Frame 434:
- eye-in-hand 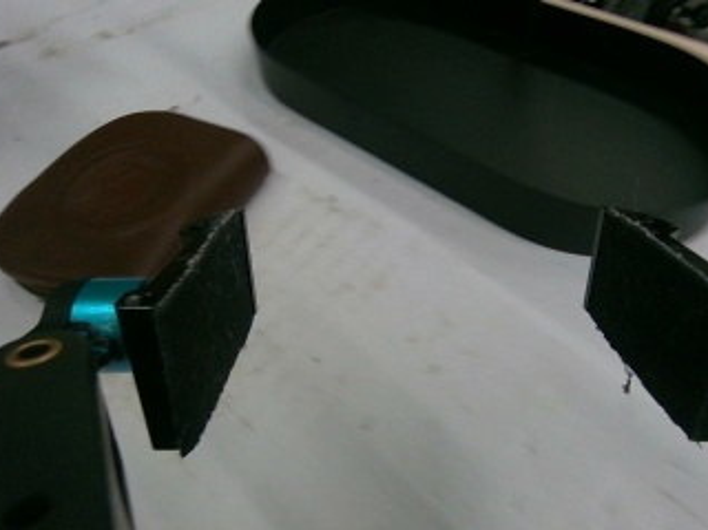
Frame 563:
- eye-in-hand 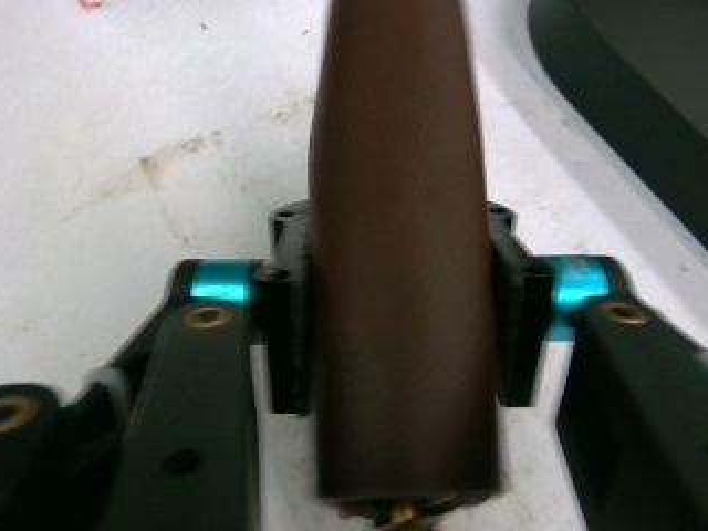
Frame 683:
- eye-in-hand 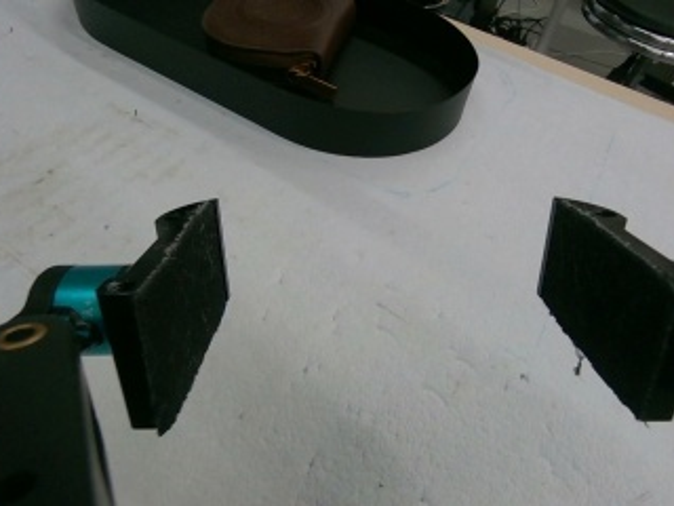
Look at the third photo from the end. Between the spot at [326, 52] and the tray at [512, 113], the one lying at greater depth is the spot at [326, 52].
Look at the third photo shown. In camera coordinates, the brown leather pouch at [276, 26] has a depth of 27.8 cm.
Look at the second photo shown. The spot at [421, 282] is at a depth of 8.5 cm.
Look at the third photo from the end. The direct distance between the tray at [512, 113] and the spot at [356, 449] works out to 20.6 cm.
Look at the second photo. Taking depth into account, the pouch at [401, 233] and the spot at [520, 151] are 11.9 cm apart.
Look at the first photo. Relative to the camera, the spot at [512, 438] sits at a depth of 16.0 cm.
